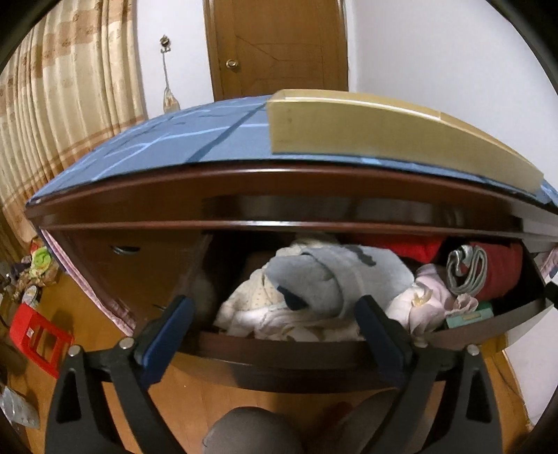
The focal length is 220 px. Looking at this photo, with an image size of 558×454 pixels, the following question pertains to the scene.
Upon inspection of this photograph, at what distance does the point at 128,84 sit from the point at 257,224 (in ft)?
4.500

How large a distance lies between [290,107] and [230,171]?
0.047 m

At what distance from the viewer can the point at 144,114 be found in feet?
3.322

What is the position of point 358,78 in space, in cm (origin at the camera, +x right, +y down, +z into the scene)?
(59.6, -112.3, 110.6)

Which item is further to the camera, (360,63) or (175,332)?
(360,63)

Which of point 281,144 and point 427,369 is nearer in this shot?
point 427,369

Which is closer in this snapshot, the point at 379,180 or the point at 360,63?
the point at 379,180

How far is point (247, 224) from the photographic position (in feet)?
0.437

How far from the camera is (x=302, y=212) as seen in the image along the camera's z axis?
122 mm

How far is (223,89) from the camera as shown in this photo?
107.8 centimetres

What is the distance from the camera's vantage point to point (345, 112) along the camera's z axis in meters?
0.092

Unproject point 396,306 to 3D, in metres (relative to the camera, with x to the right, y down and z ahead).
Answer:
(0.099, 0.054, 0.146)

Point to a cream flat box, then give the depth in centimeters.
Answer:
[366,129], 9.6 centimeters

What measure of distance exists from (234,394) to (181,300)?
710 millimetres

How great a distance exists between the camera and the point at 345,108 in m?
0.090

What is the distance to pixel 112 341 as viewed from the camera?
727 millimetres

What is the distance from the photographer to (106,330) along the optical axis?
2.522 ft

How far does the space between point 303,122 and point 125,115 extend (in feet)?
4.335
